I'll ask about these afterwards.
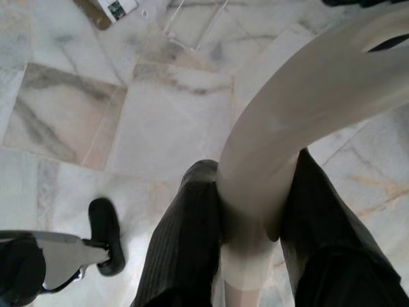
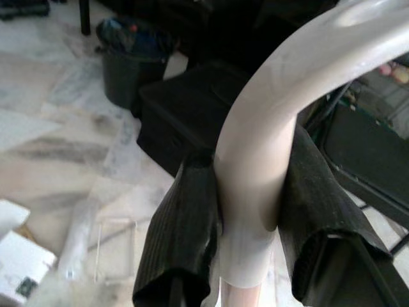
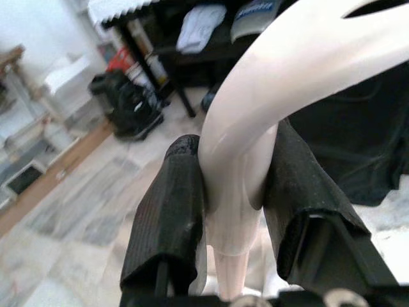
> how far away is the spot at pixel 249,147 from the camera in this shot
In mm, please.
65 mm.
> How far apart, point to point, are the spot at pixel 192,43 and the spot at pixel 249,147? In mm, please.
1085 mm.
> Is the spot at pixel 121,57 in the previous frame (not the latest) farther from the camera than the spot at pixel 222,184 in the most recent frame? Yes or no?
Yes.
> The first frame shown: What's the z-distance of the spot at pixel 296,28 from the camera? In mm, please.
688 mm.
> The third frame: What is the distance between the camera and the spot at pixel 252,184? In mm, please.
72 mm.
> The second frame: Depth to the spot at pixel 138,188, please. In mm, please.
867 mm.
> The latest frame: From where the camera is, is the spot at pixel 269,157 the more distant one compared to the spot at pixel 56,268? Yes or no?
No.
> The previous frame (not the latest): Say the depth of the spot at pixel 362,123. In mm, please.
834 mm.
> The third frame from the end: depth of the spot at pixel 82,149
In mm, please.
694 mm.
